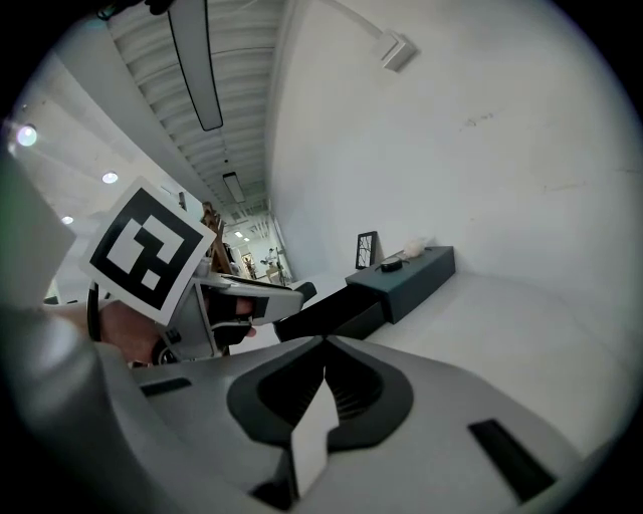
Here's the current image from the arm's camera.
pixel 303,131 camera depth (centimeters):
73
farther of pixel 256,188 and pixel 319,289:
pixel 256,188
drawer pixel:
332,312
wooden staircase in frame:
no
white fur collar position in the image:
not in this picture
